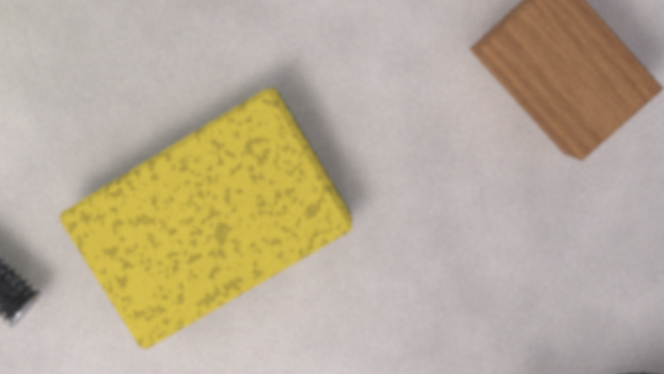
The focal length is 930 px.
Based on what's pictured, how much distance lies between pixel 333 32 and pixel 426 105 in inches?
1.85

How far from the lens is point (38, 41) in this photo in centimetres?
37.3

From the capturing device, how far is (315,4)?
0.370m

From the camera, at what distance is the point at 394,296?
38.5 cm

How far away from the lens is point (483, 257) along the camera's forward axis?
0.383 metres

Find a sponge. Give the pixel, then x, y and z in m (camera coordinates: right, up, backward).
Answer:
(207, 218), at (-0.048, -0.012, -0.355)

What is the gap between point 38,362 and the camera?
1.278 feet

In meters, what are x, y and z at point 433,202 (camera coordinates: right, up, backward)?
(0.041, -0.006, -0.380)

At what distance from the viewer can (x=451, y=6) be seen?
37.0cm

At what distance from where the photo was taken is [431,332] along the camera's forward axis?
0.387 m

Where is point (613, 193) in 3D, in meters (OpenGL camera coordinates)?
(0.113, -0.003, -0.379)

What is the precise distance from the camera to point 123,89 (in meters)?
0.375

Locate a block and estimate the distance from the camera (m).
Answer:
(566, 68), 0.342 m

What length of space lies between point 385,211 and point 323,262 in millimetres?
33
